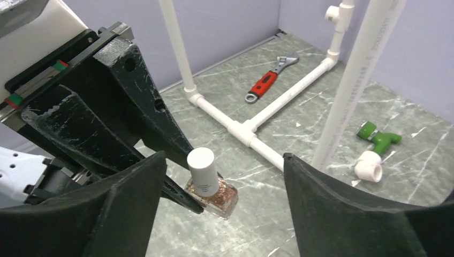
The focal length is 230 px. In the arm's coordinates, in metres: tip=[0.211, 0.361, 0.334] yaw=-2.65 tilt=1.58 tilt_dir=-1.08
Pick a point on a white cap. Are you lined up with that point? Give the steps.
White cap: at (201, 156)
Where the gripper would land, going straight down: below the picture
Gap right in the picture ≈ -0.009 m
Gap up in the picture ≈ -0.009 m, ignoring height (the point only appears above the landing spot because of the viewpoint)
Picture right, in the arm's axes = (cos(yaw), sin(yaw)) = (cos(-2.65), sin(-2.65)) = (-0.882, -0.472)
Picture up, in the arm's axes = (-sin(yaw), cos(yaw)) = (0.472, -0.882)
Move = gap right * picture right + gap up * picture up = -0.009 * (-0.882, -0.472) + (-0.009) * (0.472, -0.882) = (0.004, 0.012) m
Goal = tip + move = (0.211, 0.361) + (0.004, 0.012) = (0.215, 0.373) m
Distance to move = sqrt(0.004^2 + 0.012^2) = 0.013 m
Lined up (within 0.02 m)? 0.013 < 0.02, so yes
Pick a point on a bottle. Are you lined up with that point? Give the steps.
Bottle: at (214, 194)
Where the gripper would land, going straight down: below the picture
Gap right in the picture ≈ -0.007 m
Gap up in the picture ≈ -0.017 m, ignoring height (the point only appears above the landing spot because of the viewpoint)
Picture right, in the arm's axes = (cos(yaw), sin(yaw)) = (cos(-2.65), sin(-2.65)) = (-0.882, -0.472)
Picture up, in the arm's axes = (-sin(yaw), cos(yaw)) = (0.472, -0.882)
Move = gap right * picture right + gap up * picture up = -0.007 * (-0.882, -0.472) + (-0.017) * (0.472, -0.882) = (-0.002, 0.018) m
Goal = tip + move = (0.211, 0.361) + (-0.002, 0.018) = (0.209, 0.379) m
Distance to move = sqrt((-0.002)^2 + 0.018^2) = 0.018 m
Lined up (within 0.02 m)? 0.018 < 0.02, so yes
